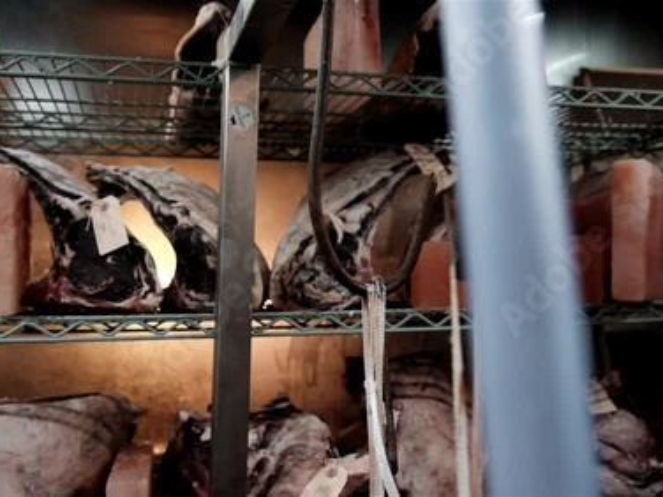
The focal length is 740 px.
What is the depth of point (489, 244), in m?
0.493
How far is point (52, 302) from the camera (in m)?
1.068
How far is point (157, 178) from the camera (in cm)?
113.7
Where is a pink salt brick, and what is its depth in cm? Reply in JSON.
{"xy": [2, 240], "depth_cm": 101.7}
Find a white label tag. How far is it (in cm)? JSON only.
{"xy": [108, 224], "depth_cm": 106.4}
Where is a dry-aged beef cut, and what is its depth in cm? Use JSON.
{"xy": [80, 247], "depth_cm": 107.2}
